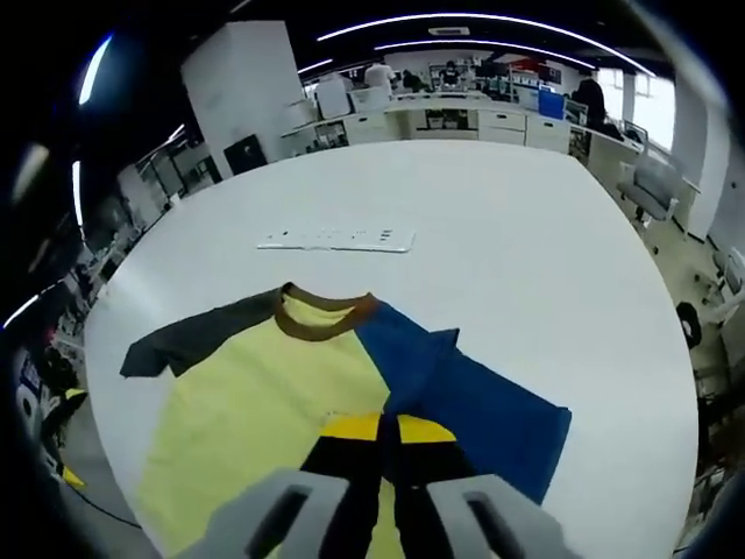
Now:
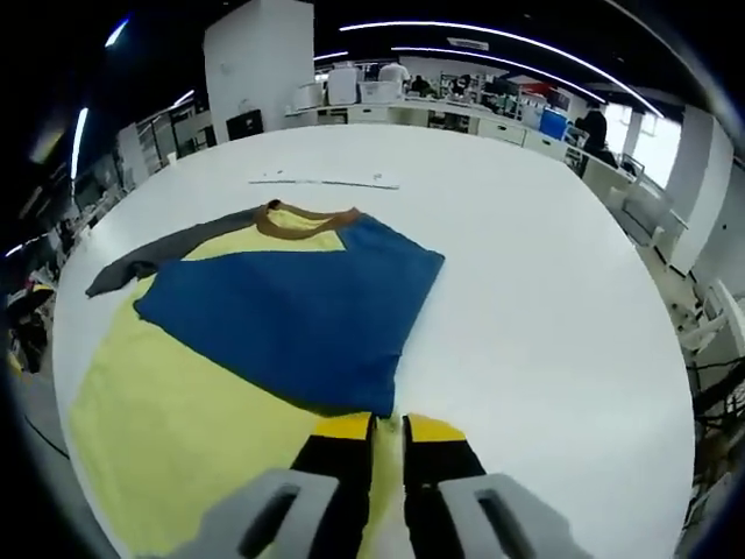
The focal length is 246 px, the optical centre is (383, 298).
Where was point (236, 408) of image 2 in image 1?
hidden
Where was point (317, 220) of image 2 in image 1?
[333, 312]
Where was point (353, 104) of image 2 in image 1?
[347, 114]
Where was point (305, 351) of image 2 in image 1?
hidden
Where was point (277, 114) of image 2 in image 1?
[273, 136]
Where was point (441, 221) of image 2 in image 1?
[459, 297]
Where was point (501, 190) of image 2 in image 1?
[517, 229]
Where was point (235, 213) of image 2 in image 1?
[252, 297]
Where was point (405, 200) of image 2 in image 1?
[420, 269]
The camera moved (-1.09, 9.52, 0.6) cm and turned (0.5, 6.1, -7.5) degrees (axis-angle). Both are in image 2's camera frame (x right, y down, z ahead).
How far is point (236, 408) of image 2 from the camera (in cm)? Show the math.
Match in image 1: hidden, so can't triangulate
Depth by eye ~ 12.6 cm
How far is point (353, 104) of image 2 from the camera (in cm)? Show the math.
Match in image 1: (347, 114)
Lens distortion: too large to triangulate
Depth by eye ~ 170.7 cm
